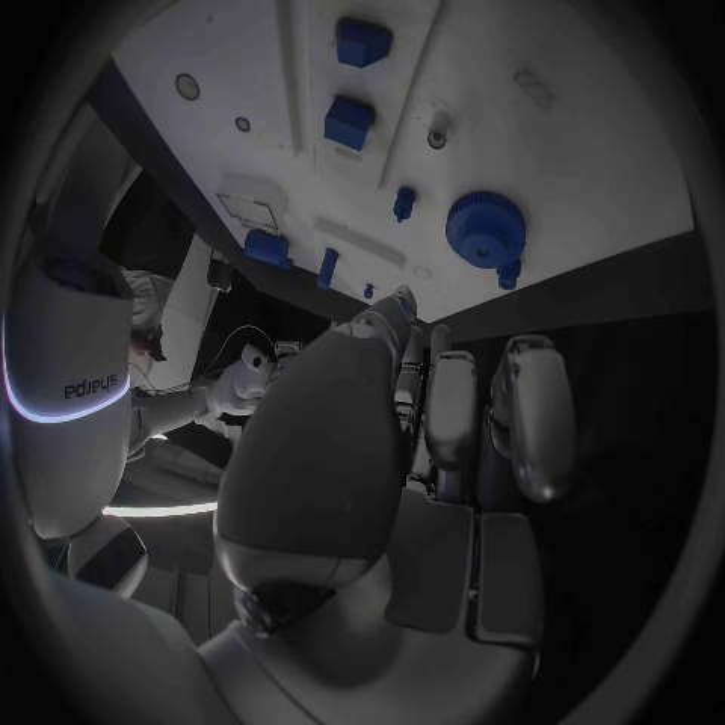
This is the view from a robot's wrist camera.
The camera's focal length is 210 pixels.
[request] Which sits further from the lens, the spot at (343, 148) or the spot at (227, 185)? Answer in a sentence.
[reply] That would be the spot at (227, 185).
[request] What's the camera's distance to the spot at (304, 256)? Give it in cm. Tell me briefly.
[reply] Estimated at 29.6 cm.
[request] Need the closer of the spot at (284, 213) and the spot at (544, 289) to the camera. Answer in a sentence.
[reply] The spot at (544, 289) is closer.
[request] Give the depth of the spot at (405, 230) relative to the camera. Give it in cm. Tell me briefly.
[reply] 17.2 cm or so.
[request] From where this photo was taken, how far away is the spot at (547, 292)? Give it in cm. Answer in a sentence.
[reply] That's 15.0 cm.
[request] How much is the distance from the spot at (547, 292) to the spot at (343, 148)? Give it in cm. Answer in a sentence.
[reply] They're about 20.4 cm apart.
